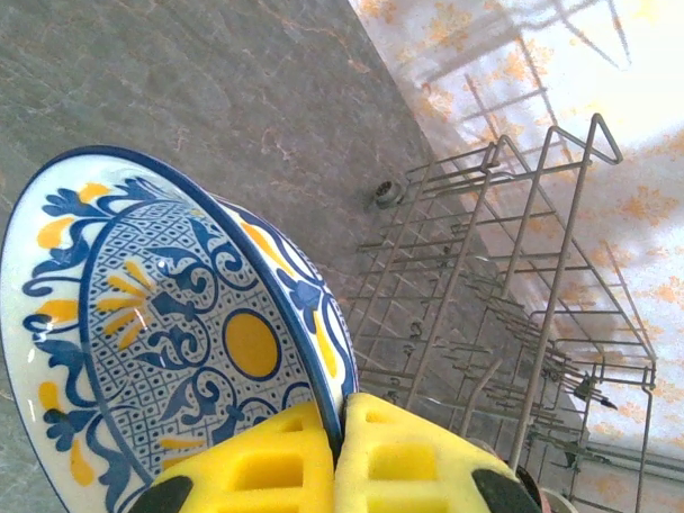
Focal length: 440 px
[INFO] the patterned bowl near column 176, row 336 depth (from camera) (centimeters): 15.1
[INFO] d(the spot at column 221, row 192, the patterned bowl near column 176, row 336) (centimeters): 27.4
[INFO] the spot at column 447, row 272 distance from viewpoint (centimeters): 61.2
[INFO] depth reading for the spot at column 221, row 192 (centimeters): 40.6
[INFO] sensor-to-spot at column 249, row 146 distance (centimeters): 42.9
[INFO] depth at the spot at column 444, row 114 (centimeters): 57.9
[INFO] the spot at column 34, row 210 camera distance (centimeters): 12.9
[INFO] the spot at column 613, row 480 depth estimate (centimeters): 84.7
